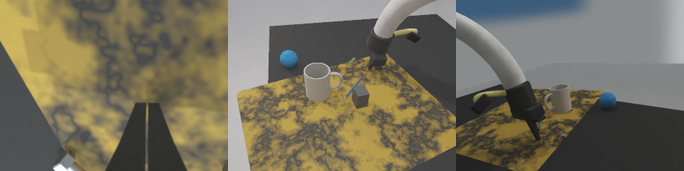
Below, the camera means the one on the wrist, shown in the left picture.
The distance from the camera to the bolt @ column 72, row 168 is 7.6 inches.
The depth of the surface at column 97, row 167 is 7.9 inches.
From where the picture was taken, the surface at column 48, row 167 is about 8.4 inches away.
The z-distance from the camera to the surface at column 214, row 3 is 4.9 inches.
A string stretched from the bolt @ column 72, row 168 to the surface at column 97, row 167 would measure 0.6 inches.
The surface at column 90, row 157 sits 7.8 inches from the camera.
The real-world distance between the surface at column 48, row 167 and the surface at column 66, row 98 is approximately 2.5 inches.
